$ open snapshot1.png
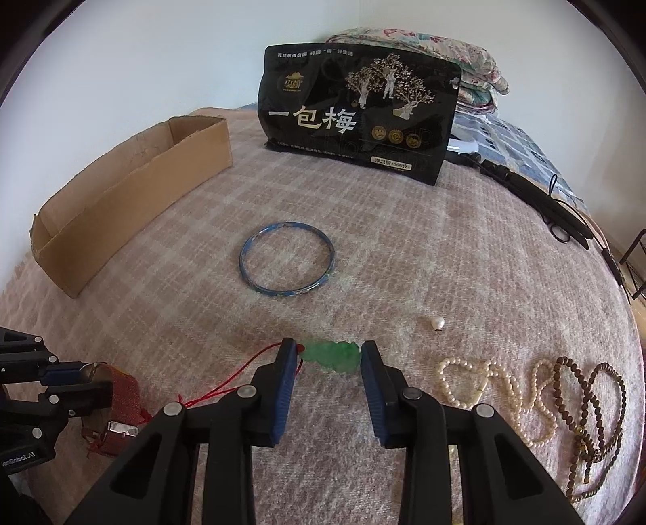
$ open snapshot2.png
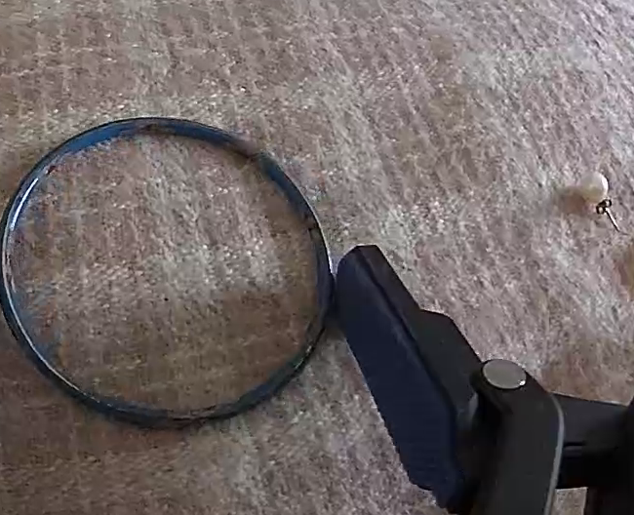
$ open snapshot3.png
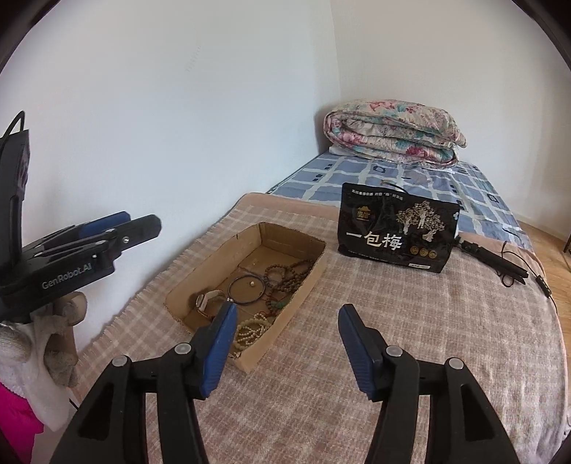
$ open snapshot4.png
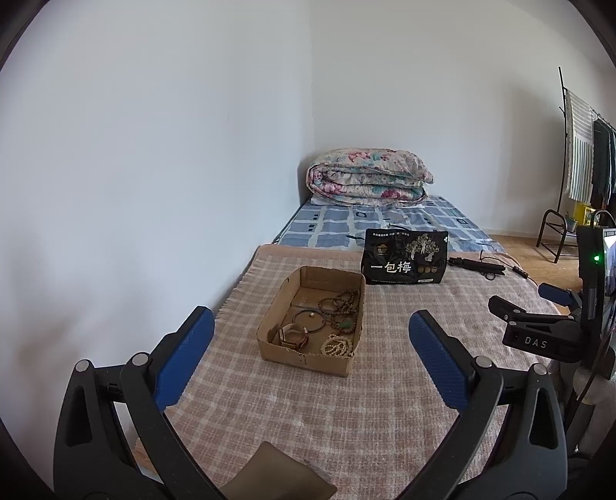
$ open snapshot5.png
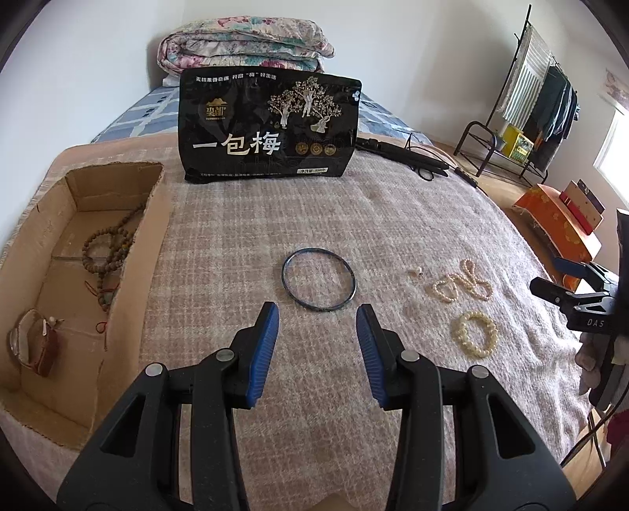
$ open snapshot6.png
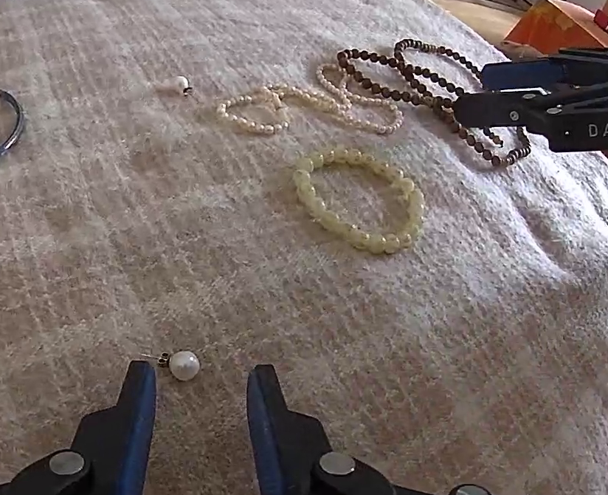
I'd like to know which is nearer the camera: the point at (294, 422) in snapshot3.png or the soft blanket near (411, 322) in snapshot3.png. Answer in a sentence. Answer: The point at (294, 422) in snapshot3.png is closest.
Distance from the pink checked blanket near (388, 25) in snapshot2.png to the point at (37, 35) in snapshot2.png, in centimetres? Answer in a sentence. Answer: My estimate is 10.1 centimetres.
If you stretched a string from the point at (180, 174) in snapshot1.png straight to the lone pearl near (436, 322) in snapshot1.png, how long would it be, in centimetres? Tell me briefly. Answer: roughly 26.8 centimetres
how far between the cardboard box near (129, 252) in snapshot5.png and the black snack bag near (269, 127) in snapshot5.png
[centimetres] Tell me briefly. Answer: Straight line: 22.3 centimetres.
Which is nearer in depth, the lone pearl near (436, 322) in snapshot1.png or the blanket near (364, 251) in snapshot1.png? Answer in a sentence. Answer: The lone pearl is in front.
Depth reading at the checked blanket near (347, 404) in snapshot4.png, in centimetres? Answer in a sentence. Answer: The camera is 31.0 centimetres from the checked blanket near (347, 404) in snapshot4.png.
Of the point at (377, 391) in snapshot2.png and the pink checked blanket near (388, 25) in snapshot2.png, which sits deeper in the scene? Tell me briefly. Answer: The pink checked blanket near (388, 25) in snapshot2.png.
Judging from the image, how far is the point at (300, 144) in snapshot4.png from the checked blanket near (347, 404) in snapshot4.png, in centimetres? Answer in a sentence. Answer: It's about 130.0 centimetres.
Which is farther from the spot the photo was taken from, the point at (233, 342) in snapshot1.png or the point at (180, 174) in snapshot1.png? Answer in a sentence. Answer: The point at (180, 174) in snapshot1.png is deeper.
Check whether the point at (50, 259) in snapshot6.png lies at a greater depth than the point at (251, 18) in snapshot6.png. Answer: no
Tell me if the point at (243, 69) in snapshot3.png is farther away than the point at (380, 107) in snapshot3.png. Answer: no
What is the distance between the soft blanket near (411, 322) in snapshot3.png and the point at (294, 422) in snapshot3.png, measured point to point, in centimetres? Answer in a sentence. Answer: That's roughly 23.6 centimetres.
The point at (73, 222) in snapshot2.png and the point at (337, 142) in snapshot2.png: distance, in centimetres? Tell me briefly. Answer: 6.6 centimetres or so.
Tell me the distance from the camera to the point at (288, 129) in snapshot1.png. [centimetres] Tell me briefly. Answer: 26.6 centimetres.
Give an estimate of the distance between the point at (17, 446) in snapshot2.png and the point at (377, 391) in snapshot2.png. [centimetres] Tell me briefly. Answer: 6.5 centimetres or so.
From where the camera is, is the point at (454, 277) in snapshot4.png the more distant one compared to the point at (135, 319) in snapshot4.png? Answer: yes
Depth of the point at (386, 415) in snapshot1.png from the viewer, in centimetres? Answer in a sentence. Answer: It's roughly 7.1 centimetres from the lens.
